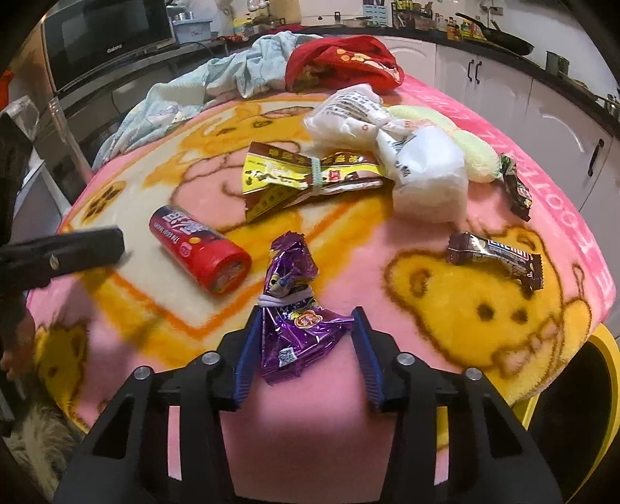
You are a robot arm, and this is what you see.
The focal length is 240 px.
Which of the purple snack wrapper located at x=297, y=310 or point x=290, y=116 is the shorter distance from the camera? The purple snack wrapper located at x=297, y=310
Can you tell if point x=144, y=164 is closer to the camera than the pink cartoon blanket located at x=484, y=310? No
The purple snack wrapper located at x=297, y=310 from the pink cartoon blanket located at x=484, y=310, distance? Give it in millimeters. 110 millimetres
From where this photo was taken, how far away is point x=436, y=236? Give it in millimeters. 146 millimetres
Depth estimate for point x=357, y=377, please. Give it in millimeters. 101 millimetres
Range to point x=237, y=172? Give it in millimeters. 222 millimetres
